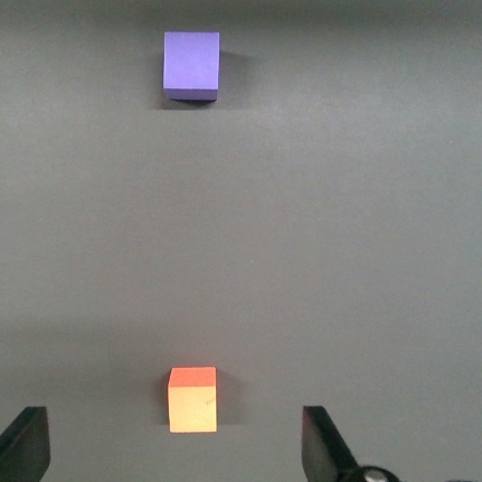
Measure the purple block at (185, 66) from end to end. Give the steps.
Physical span ≈ 6.1 cm
Opposite edges: (163, 66), (218, 66)
Apparent span = 218 − 163 = 55 px
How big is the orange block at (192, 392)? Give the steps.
Physical span ≈ 8.1 cm
Opposite edges: (192, 368), (192, 432)
Apparent span = 432 − 368 = 64 px
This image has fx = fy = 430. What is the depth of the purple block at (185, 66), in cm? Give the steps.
Depth = focal length × physical span ÷ apparent span = 430 × 6.1 ÷ 55 = 47.7 cm
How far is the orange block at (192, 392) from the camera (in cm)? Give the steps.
Depth = focal length × physical span ÷ apparent span = 430 × 8.1 ÷ 64 = 54.4 cm
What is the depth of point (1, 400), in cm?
62.0
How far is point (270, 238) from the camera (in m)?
0.567
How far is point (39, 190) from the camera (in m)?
0.566
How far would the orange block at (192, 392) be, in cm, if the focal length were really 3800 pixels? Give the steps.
Depth = focal length × physical span ÷ apparent span = 3800 × 8.1 ÷ 64 = 480.9 cm
